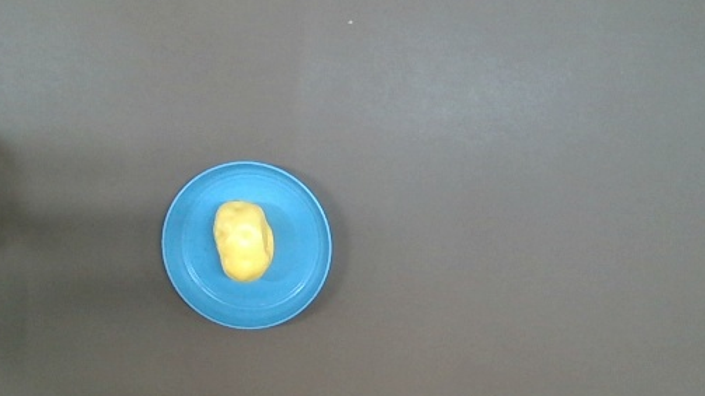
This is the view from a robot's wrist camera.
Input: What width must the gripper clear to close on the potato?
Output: 6.3 centimetres.
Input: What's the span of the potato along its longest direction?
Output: 9.3 centimetres.
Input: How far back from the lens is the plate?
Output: 64.8 centimetres.
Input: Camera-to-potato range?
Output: 59.3 centimetres.
